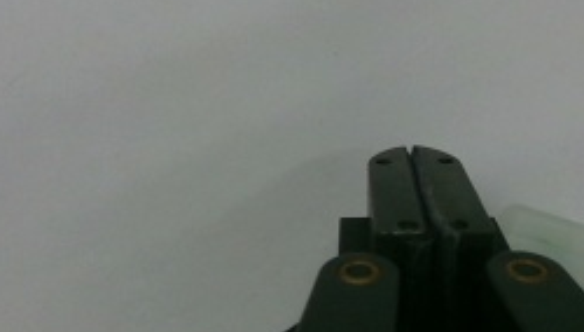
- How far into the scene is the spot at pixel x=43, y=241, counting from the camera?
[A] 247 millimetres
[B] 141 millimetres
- B
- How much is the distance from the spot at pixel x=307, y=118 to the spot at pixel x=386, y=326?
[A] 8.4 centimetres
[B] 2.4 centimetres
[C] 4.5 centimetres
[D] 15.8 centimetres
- A
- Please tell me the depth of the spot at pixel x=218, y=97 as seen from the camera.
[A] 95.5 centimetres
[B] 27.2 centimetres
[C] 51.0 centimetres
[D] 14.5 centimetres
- D
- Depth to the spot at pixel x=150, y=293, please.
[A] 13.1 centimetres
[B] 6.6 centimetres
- A
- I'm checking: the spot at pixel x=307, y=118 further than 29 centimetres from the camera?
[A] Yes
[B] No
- B
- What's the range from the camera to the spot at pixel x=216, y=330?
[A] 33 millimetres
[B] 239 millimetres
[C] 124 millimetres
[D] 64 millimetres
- C
